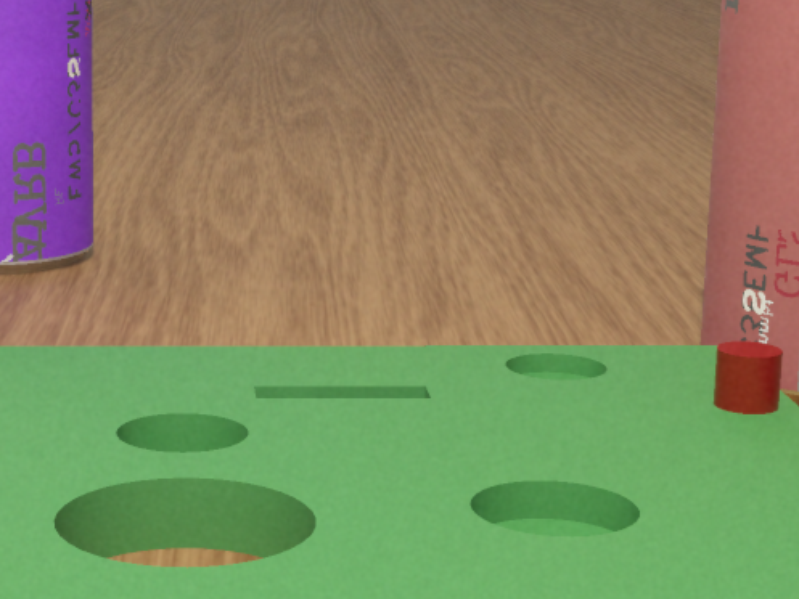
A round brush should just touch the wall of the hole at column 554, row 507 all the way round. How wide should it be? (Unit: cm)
About 3.1 centimeters
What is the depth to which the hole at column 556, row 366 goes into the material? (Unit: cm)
About 0.5 centimeters
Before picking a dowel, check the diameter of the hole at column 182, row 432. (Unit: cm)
About 2.7 centimeters
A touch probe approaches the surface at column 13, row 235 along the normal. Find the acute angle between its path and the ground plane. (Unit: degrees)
About 0°
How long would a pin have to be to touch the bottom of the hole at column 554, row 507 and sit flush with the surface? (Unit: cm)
About 0.8 centimeters
